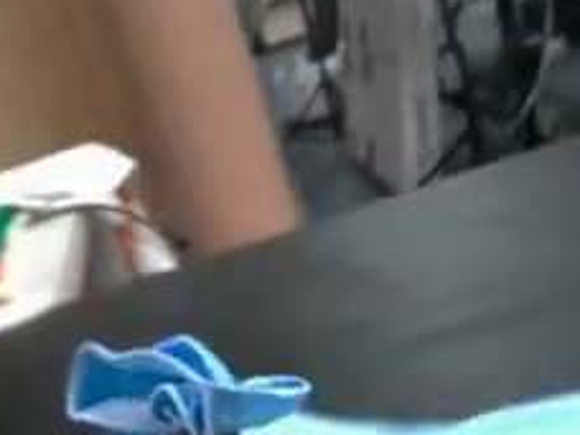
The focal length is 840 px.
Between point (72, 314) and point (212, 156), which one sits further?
point (212, 156)

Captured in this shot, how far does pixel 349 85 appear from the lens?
3262 millimetres

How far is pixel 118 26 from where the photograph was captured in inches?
73.30

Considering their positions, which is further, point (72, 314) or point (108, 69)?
point (108, 69)

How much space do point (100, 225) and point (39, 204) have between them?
0.240 feet

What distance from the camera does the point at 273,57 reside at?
18.578 ft

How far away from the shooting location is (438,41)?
255.7 centimetres

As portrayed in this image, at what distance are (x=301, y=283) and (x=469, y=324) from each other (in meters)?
0.127

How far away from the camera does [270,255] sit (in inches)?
22.87

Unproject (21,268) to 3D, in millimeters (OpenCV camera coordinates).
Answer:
(-242, 45, 725)

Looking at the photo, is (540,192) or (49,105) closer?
(540,192)

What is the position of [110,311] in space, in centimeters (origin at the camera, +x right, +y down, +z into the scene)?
(-12.6, 6.6, 57.3)

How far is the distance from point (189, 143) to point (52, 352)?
1326 millimetres

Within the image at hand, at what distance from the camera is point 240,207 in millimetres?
1762

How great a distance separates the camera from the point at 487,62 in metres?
2.518

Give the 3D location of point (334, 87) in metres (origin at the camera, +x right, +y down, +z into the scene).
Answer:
(0.174, -0.547, 3.638)

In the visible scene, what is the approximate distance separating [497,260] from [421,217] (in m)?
0.087

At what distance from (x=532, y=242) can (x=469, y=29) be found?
2.140 meters

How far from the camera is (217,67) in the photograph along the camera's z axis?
156.6 cm

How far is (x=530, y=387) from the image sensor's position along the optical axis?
374 millimetres

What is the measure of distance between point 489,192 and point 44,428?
322 millimetres
